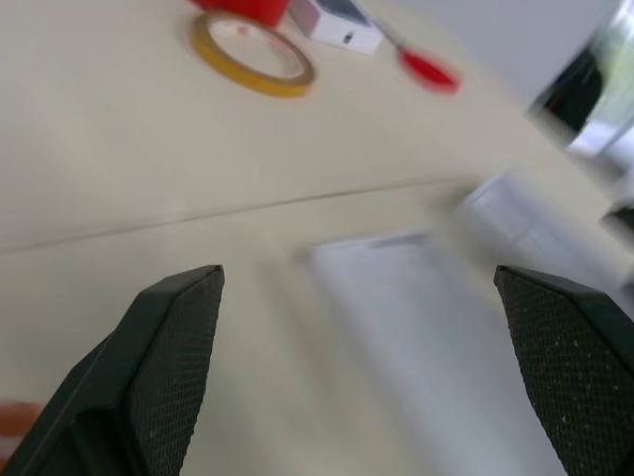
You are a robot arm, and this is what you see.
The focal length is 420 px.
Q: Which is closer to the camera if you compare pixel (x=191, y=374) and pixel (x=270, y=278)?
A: Pixel (x=191, y=374) is nearer.
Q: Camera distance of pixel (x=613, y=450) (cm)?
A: It's 6.1 centimetres away.
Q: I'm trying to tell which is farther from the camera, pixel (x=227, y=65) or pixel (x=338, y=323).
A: Probably pixel (x=227, y=65).
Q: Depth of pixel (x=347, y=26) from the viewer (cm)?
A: Maybe 45.8 centimetres.
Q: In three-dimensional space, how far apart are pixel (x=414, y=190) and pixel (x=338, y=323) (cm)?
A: That's roughly 16.4 centimetres.
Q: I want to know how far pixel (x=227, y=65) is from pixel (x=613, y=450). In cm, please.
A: About 31.8 centimetres apart.
